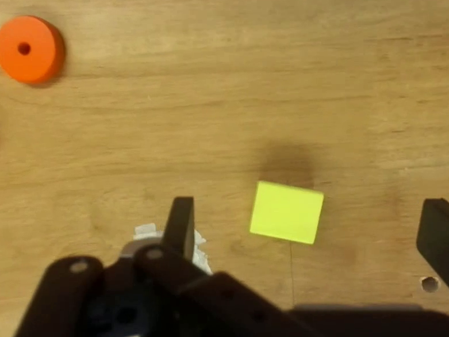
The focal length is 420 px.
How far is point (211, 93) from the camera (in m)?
0.242
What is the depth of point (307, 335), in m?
0.077
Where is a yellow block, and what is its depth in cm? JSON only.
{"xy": [286, 212], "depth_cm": 21.8}
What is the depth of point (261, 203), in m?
0.219
